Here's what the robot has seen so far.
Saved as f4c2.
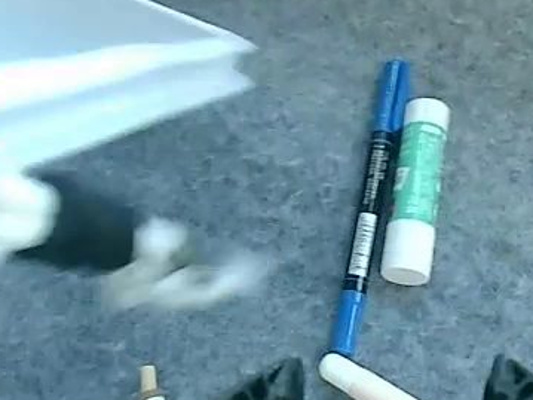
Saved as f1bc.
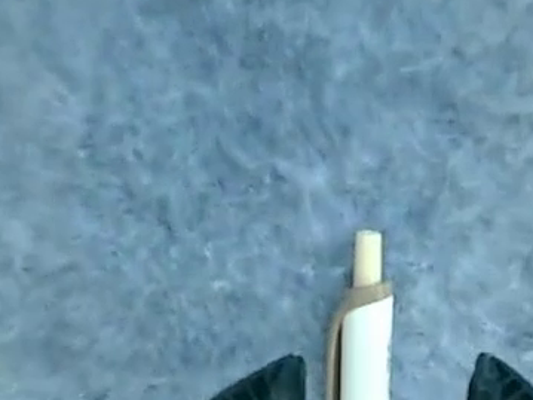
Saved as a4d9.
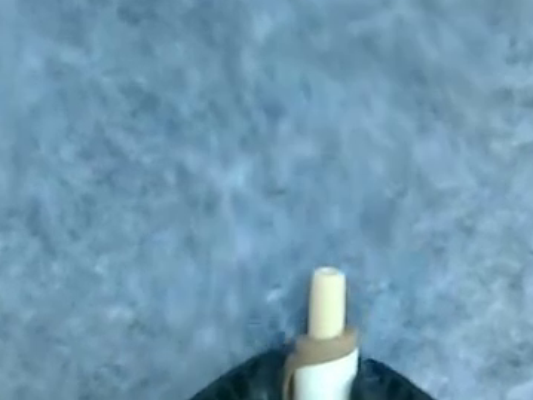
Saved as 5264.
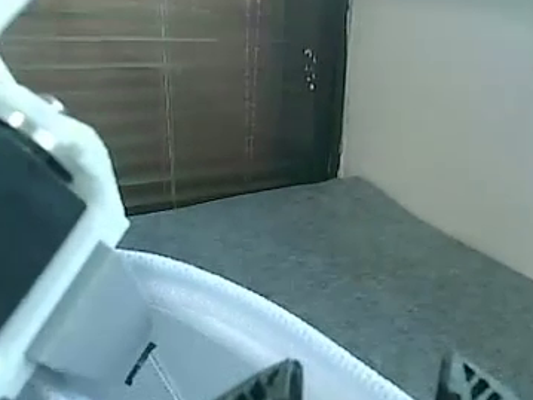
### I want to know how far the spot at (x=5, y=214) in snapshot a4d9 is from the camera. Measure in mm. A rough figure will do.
The range from the camera to the spot at (x=5, y=214) in snapshot a4d9 is 138 mm.

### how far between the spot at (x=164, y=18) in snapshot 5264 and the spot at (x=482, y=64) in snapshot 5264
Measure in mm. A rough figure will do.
The direct distance between the spot at (x=164, y=18) in snapshot 5264 and the spot at (x=482, y=64) in snapshot 5264 works out to 308 mm.

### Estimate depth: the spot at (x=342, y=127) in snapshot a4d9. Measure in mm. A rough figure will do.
The spot at (x=342, y=127) in snapshot a4d9 has a depth from the camera of 119 mm.

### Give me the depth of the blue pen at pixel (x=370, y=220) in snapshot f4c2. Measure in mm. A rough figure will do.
The camera is separated from the blue pen at pixel (x=370, y=220) in snapshot f4c2 by 278 mm.

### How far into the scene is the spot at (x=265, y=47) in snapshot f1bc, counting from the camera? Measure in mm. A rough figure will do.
As far as I can tell, the spot at (x=265, y=47) in snapshot f1bc is 136 mm from the camera.

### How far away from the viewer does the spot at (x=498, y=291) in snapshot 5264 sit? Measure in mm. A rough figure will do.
Looking through the camera, the spot at (x=498, y=291) in snapshot 5264 is about 538 mm away.

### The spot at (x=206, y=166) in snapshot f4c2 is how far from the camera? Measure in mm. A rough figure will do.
The camera's distance to the spot at (x=206, y=166) in snapshot f4c2 comes out to 307 mm.

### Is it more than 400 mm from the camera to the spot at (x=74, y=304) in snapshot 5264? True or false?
false

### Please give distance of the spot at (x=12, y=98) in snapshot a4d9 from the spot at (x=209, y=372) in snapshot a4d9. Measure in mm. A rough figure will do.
The spot at (x=12, y=98) in snapshot a4d9 and the spot at (x=209, y=372) in snapshot a4d9 are 65 mm apart.

